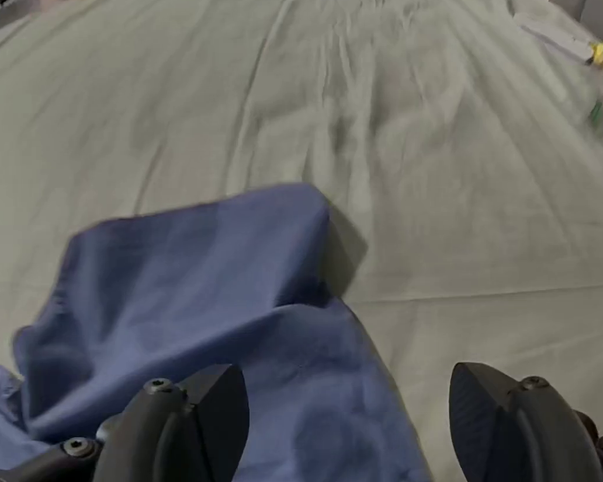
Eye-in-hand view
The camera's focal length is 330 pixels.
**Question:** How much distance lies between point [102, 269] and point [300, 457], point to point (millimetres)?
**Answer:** 151 millimeters

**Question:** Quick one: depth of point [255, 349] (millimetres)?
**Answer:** 153 millimeters

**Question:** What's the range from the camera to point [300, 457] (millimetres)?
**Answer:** 127 millimeters

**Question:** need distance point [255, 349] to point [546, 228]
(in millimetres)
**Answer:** 198 millimeters

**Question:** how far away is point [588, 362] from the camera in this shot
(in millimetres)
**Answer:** 134 millimeters

